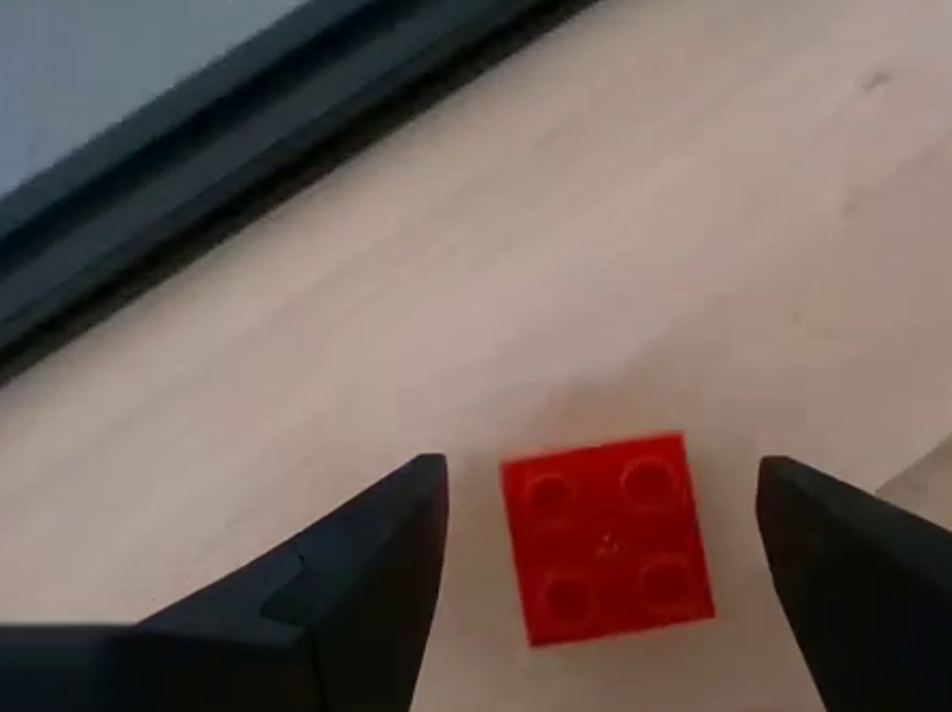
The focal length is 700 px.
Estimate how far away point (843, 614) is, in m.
0.08
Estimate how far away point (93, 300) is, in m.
0.13
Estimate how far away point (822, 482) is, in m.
0.09
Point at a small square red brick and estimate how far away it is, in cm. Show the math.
Position in the image: (608, 539)
Endpoints: (589, 447), (622, 634)
Span in pixels = sqrt((622 - 589)**2 + (634 - 447)**2) = 190 px
Physical span ~ 3.0 cm
Distance from the camera = focal length * physical span / span in pixels = 700 * 3.0 / 190 = 11.1 cm
